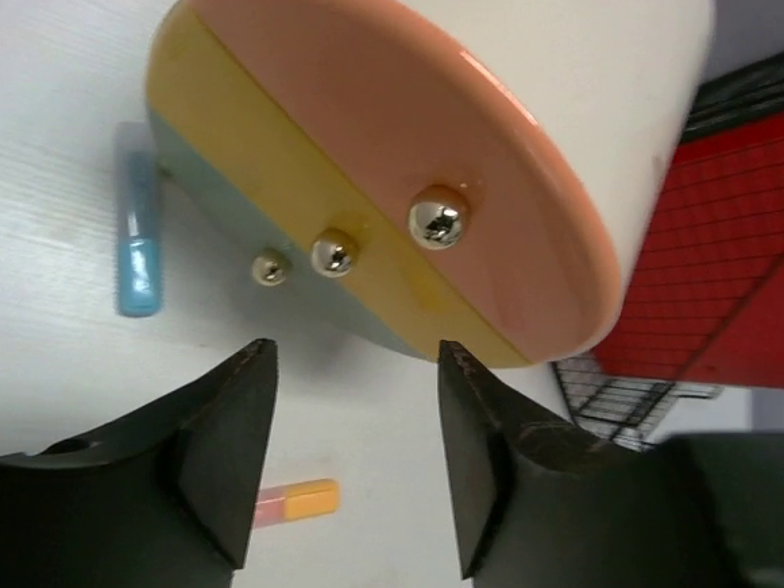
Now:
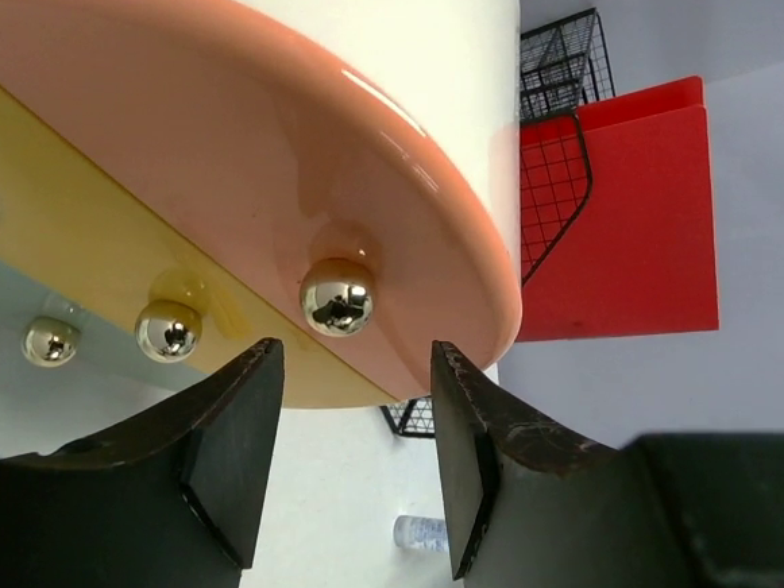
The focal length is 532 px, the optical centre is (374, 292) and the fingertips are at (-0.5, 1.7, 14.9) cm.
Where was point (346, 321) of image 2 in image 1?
[439, 234]
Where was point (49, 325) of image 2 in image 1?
[271, 255]
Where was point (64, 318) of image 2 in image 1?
[282, 252]
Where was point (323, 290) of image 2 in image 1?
[423, 209]
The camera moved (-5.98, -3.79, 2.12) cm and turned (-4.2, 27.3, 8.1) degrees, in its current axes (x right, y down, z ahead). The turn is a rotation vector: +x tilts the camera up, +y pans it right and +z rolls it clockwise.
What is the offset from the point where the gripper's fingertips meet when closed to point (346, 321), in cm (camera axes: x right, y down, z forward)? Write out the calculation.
In image 1: (439, 234)
Lens distortion: small
Corrected for the turn = (439, 234) rotated by (4.2, -27.3, -8.1) degrees = (164, 198)
Shift in x = 164 − 346 = -182 px
Pixels from centre = 164 − 374 = -210 px
Depth = (focal length × move right − pixels from centre × move ahead) / shift = (532 × (-5.98) − (-210) × 2.12) / (-182) = (-3181.36 − (-445.2)) / (-182) = -2736.16 / (-182) = 15.0 cm
Right of the camera = (x − centre x) × depth / focal length = (346 − 374) × 15.0 / 532 = -0.8 cm
Down from the camera = (y − centre y) × depth / focal length = (321 − 292) × 15.0 / 532 = 0.8 cm
Offset = (right, down, depth) − fingertips = (-0.8, 0.8, 15.0) − (-0.5, 1.7, 14.9) = (-0.3, -0.9, 0.1) cm
Between the fingers? maybe
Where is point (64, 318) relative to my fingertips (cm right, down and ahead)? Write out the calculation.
In image 1: (282, 252)
Lens distortion: small
Corrected for the turn = (282, 252) rotated by (4.2, -27.3, -8.1) degrees = (-40, 235)
Shift in x = -40 − 64 = -104 px
Pixels from centre = -40 − 374 = -414 px
Depth = (focal length × move right − pixels from centre × move ahead) / shift = (532 × (-5.98) − (-414) × 2.12) / (-104) = (-3181.36 − (-877.68)) / (-104) = -2303.68 / (-104) = 22.2 cm
Right of the camera ≈ -13.2 cm
Down from the camera ≈ 1.1 cm
Offset = (right, down, depth) − fingertips = (-13.2, 1.1, 22.2) − (-0.5, 1.7, 14.9) = (-12.7, -0.6, 7.3) cm
Between the fingers? no
